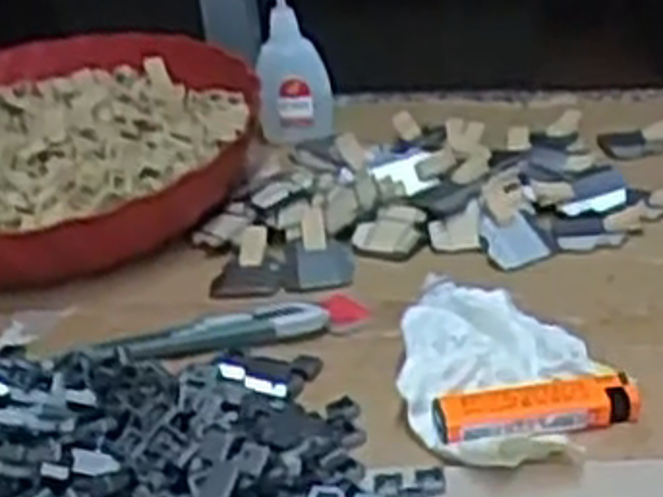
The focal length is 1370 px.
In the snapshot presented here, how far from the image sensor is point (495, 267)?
0.68 metres

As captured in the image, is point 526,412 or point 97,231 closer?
point 526,412

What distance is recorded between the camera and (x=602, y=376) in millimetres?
552

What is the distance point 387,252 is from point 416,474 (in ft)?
0.65

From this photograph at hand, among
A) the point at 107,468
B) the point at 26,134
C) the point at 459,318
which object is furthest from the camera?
the point at 26,134

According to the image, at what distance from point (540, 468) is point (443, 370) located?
0.07 metres

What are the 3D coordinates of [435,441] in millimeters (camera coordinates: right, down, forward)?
(41, 76, 533)

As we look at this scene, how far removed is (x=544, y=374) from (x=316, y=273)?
159 mm

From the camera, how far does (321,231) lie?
2.307 ft

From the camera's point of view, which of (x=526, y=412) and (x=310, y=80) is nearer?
(x=526, y=412)

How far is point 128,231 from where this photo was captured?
27.14 inches

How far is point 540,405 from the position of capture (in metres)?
0.53

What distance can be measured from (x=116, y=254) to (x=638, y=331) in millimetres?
265

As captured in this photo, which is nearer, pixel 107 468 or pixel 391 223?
pixel 107 468

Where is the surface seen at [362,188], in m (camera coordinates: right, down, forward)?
(0.016, -0.031, 0.717)

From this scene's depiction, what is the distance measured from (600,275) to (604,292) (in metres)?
0.02

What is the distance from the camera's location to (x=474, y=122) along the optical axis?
0.79 m

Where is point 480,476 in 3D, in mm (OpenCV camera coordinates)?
(56, 86, 509)

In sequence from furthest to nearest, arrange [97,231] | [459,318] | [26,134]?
[26,134], [97,231], [459,318]

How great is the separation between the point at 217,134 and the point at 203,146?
14 mm

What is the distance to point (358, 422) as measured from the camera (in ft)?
1.81

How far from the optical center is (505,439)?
51.3 cm

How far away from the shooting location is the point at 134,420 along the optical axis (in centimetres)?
53.0
